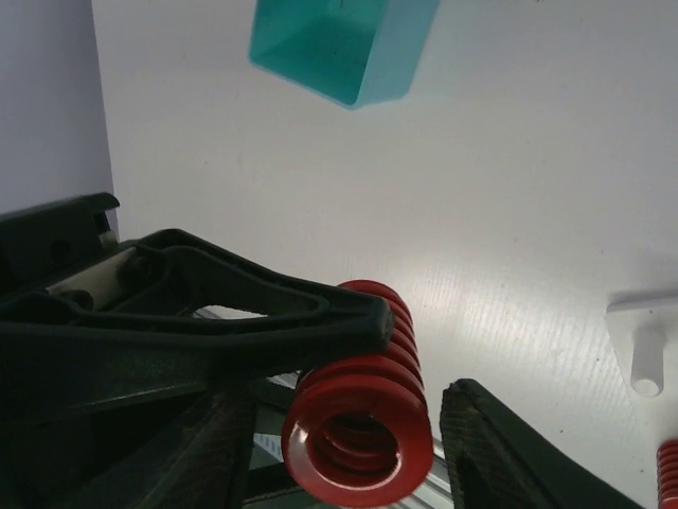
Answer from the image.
Is the spot at pixel x=310, y=446 nearer than 14 centimetres to the camera or not? (Y/N) Answer: Y.
What's the camera depth reading for the spot at pixel x=645, y=46? Don't use digits. Answer: Twenty-three centimetres.
I need the depth offset of the spot at pixel x=601, y=403 relative to the spot at pixel x=75, y=216, please. Don't use digits. Answer: Seventeen centimetres.
The spot at pixel x=82, y=74 or the spot at pixel x=42, y=273, which one's closer? Answer: The spot at pixel x=42, y=273.
What distance separates the spot at pixel x=310, y=446 from the spot at pixel x=166, y=241? Don't use digits. Answer: Eight centimetres.
Report the depth value at the spot at pixel x=166, y=241. Don't use digits. Answer: Thirteen centimetres.
Give an estimate of the distance between the spot at pixel x=42, y=273 and the spot at pixel x=645, y=46. Don't use digits. Answer: Thirty centimetres.
